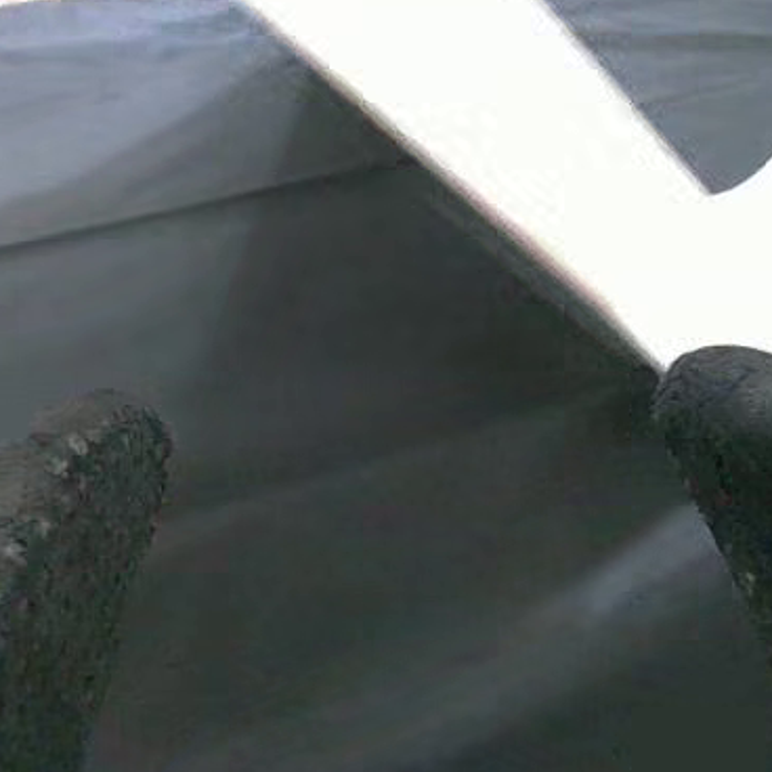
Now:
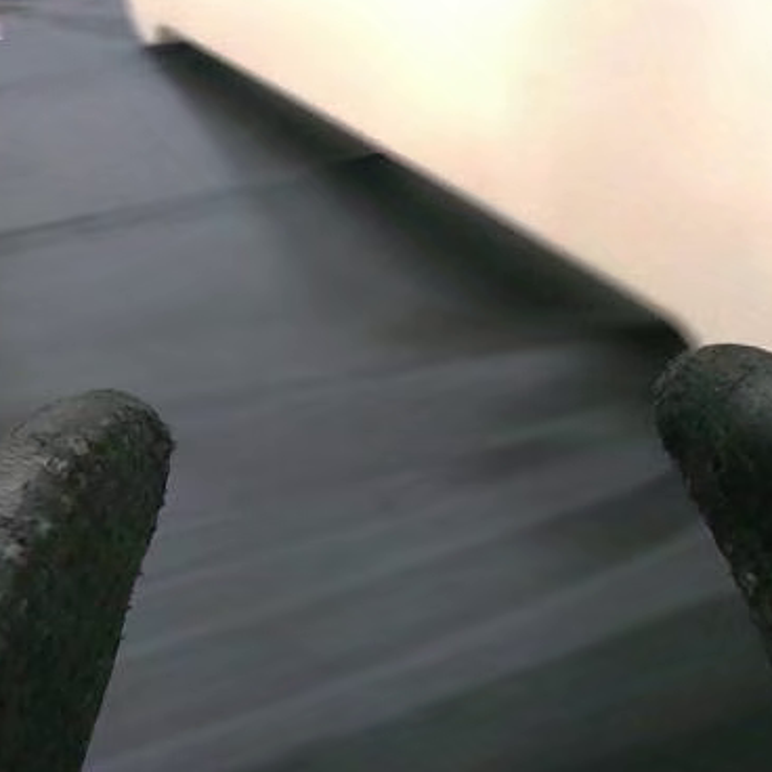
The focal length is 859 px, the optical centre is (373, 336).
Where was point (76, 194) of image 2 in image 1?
[15, 221]
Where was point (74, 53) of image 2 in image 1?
[24, 87]
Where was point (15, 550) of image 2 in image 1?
on the gripper
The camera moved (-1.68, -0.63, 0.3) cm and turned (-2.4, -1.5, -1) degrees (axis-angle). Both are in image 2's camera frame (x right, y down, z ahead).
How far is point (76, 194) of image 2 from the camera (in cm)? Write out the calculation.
Match in image 1: (15, 221)
Lens distortion: small
Without the rotation = (15, 221) rotated by (2.4, 1.5, 1) degrees = (41, 180)
Shift in x = 41 - 76 = -35 px
Pixels from centre = 41 - 373 = -332 px
Depth = (focal length * move right - pixels from centre * move ahead) / shift = (859 * (-1.68) - (-332) * 0.3) / (-35) = (-1443.12 - (-99.6)) / (-35) = -1343.52 / (-35) = 38.4 cm
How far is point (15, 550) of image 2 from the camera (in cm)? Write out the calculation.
Match in image 1: it moves with the camera, so can't triangulate
Depth by eye ≈ 6.7 cm
